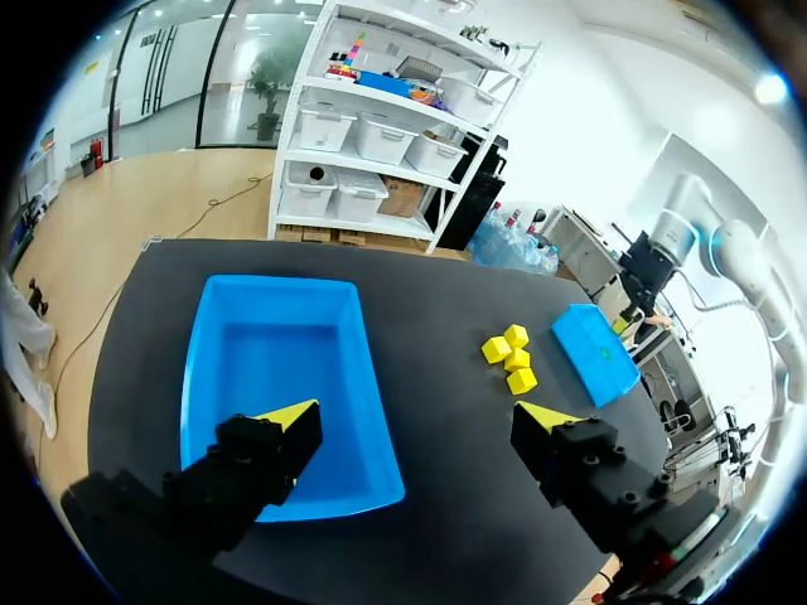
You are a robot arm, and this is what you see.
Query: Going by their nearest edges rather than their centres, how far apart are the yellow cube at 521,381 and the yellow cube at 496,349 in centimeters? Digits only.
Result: 2.8
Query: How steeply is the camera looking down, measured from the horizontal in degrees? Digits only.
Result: 42
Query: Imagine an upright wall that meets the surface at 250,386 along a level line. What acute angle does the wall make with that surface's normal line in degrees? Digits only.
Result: 0
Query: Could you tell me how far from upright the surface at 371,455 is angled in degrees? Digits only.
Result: 2
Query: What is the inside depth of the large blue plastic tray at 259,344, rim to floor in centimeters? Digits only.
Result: 6.6
